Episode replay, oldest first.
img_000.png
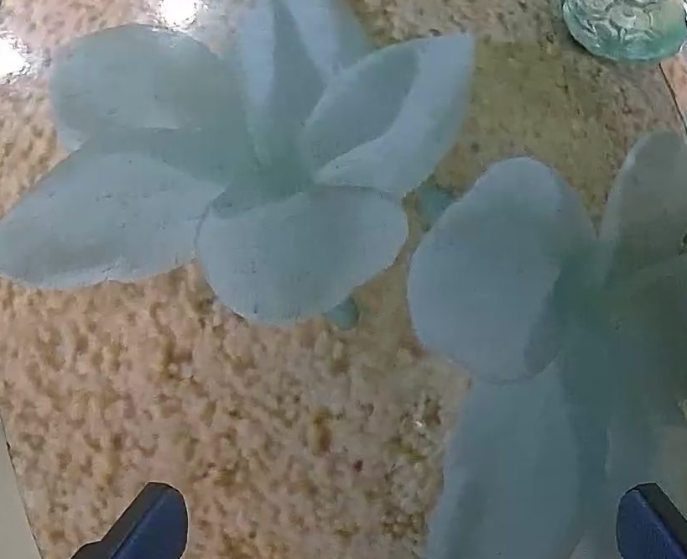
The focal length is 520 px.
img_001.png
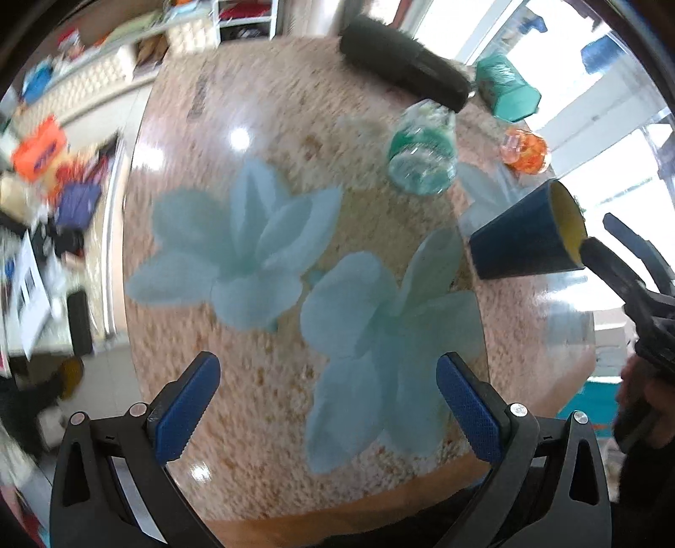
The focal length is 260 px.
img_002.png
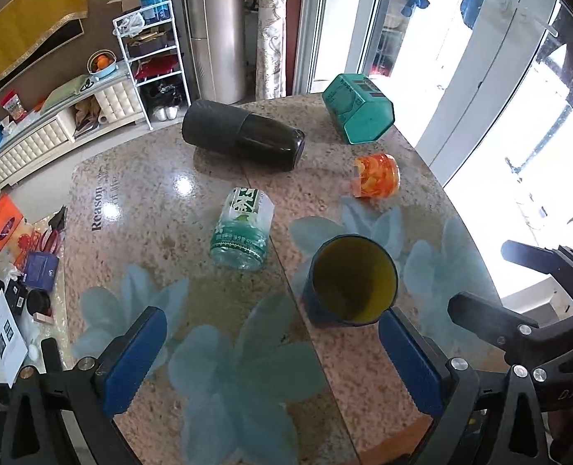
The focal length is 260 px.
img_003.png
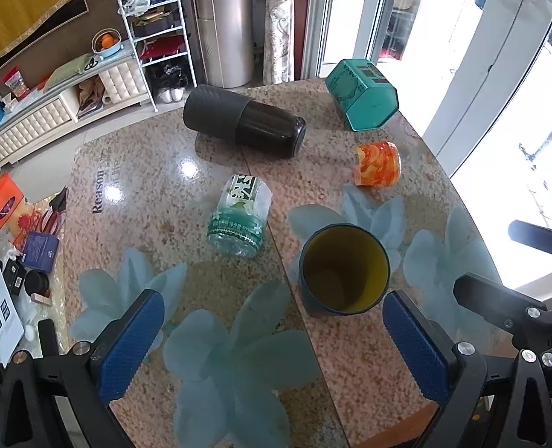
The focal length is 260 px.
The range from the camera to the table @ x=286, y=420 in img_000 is 0.167 m.
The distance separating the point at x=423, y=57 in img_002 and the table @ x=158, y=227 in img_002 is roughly 2.168 m.
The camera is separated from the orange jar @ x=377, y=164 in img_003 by 0.324 m.
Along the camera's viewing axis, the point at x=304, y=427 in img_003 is 0.235 m out.
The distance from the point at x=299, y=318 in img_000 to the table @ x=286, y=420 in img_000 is 0.034 m.
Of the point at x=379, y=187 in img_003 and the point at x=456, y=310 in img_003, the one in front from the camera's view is the point at x=456, y=310 in img_003.
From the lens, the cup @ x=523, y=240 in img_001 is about 0.165 m away.
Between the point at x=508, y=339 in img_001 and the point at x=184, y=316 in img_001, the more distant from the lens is the point at x=508, y=339 in img_001.
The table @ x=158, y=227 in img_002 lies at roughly 0.328 m from the camera.
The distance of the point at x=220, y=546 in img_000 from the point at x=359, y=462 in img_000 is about 0.057 m.
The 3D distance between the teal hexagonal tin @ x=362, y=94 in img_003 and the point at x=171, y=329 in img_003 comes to 0.418 m.
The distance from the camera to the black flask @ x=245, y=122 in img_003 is 0.340 m.
